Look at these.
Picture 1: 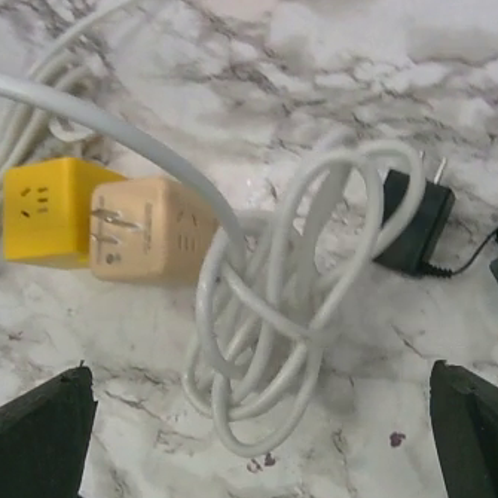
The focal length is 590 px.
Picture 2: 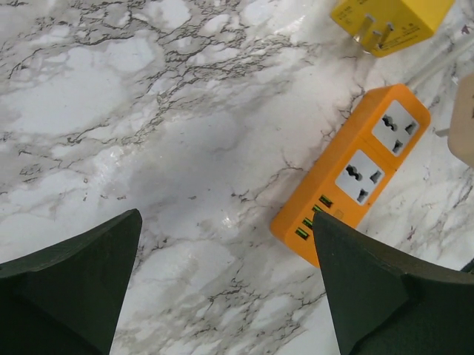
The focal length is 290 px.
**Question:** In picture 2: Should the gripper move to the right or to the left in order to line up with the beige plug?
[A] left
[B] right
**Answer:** B

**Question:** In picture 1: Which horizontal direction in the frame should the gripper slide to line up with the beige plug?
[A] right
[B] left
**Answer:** B

